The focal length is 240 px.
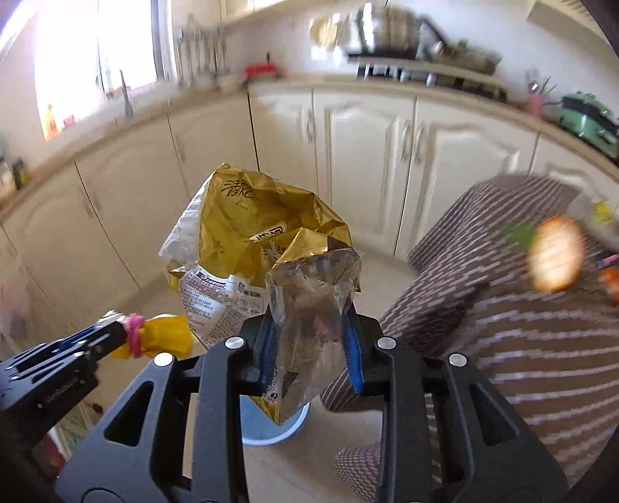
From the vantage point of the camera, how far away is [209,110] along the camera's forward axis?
87.8cm

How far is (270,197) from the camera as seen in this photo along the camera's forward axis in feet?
0.38

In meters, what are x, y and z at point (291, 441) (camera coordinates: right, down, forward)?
(-0.058, 0.610, 0.521)

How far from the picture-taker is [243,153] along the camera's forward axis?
1.14 meters

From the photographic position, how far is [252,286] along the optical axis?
106 millimetres

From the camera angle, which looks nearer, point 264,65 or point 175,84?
point 175,84

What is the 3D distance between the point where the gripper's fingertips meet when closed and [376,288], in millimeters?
916

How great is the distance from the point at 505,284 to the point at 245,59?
6.364ft

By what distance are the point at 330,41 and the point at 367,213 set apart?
105.9 cm

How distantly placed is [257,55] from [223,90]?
1.620 feet

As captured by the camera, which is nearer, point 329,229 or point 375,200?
point 329,229

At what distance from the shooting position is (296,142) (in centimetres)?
99.8

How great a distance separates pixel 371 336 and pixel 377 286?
3.154 feet

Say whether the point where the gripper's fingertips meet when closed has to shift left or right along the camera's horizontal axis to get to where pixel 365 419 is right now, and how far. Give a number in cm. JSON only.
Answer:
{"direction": "right", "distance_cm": 16.6}

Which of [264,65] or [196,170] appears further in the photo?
[264,65]

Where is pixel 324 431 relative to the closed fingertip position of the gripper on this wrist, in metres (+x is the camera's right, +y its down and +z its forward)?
(0.039, 0.547, 0.415)

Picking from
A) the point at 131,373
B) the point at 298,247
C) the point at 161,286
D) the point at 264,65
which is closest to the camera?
the point at 298,247

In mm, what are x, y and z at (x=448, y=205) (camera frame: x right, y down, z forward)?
(467, -111, 714)

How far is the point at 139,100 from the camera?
3.122ft

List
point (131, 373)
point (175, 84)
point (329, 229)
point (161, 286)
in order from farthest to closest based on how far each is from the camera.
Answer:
point (175, 84)
point (161, 286)
point (131, 373)
point (329, 229)

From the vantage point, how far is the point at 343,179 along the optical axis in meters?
0.95

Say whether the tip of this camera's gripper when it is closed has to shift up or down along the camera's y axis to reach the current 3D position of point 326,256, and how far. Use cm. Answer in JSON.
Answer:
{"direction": "up", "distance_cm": 2.9}

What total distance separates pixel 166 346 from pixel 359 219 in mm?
944

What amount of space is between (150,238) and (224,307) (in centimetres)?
101.7

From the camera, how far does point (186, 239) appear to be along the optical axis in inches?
4.41

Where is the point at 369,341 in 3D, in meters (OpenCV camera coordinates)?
(0.021, 0.038, 0.080)

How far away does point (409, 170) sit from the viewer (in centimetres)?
74.2
